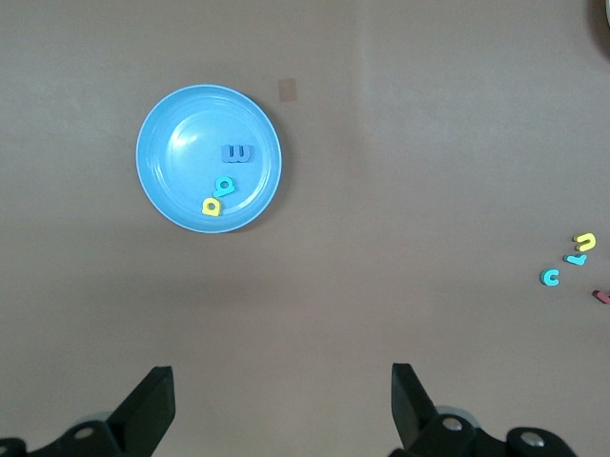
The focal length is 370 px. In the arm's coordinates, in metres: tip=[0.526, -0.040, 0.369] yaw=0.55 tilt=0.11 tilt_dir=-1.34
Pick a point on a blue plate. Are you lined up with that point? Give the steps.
Blue plate: pixel (208, 145)
Going straight down, the gripper lands at: (309, 226)
Gap right in the image: about -0.137 m
Gap up in the image: about 0.118 m
Image right, in the arm's axes = (cos(yaw), sin(yaw)) = (cos(0.55), sin(0.55)) = (0.853, 0.523)
Image up, in the arm's axes = (-sin(yaw), cos(yaw)) = (-0.523, 0.853)
Move = gap right * image right + gap up * image up = -0.137 * (0.853, 0.523) + 0.118 * (-0.523, 0.853) = (-0.179, 0.029) m
Target = tip + move = (0.526, -0.040) + (-0.179, 0.029) = (0.347, -0.011) m
Distance to move = sqrt((-0.179)^2 + 0.029^2) = 0.181 m
Lined up (within 0.02 m)? 0.181 >= 0.02, so no
